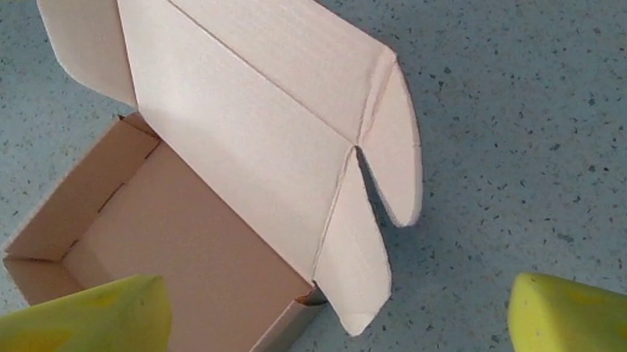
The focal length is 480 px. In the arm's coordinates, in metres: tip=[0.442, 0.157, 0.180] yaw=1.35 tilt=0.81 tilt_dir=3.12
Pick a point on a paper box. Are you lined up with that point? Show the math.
Paper box: pixel (227, 189)
Spot straight below the gripper: (382, 291)
Gap right in the picture ≈ -0.082 m
Gap up in the picture ≈ 0.048 m
Picture right, in the arm's axes = (cos(yaw), sin(yaw)) = (cos(1.35), sin(1.35)) = (0.219, 0.976)
Picture up, in the arm's axes = (-sin(yaw), cos(yaw)) = (-0.976, 0.219)
Move = gap right × picture right + gap up × picture up = -0.082 × (0.219, 0.976) + 0.048 × (-0.976, 0.219) = (-0.065, -0.070) m
Goal = tip + move = (0.442, 0.157) + (-0.065, -0.070) = (0.377, 0.087) m
Distance to move = √((-0.065)² + (-0.070)²) = 0.096 m
Lined up (within 0.02 m)? 0.096 ≥ 0.02, so no
